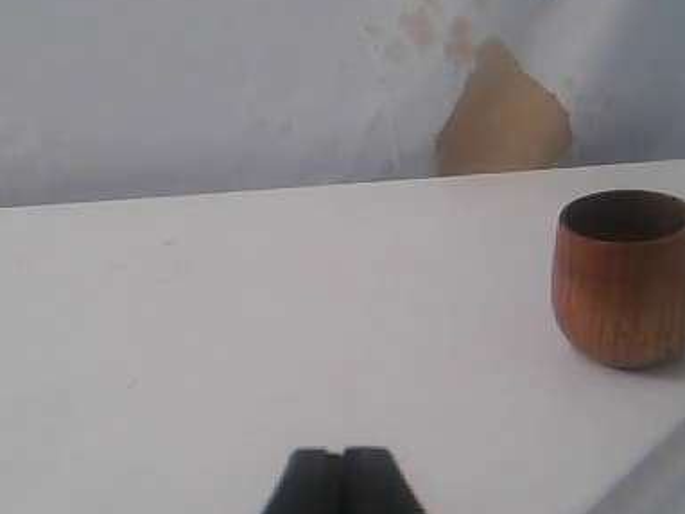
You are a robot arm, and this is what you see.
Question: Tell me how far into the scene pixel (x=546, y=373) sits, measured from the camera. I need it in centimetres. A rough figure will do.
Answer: Approximately 47 centimetres.

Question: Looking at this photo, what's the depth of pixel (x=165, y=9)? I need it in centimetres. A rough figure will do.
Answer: Approximately 72 centimetres.

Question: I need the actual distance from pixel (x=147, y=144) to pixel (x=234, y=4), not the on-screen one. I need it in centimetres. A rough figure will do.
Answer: Approximately 15 centimetres.

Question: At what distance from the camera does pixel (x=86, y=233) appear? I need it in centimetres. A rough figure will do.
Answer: Approximately 72 centimetres.

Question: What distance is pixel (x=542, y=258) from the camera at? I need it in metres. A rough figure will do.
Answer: Approximately 0.59 metres.

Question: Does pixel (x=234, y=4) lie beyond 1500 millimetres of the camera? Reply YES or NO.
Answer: NO.

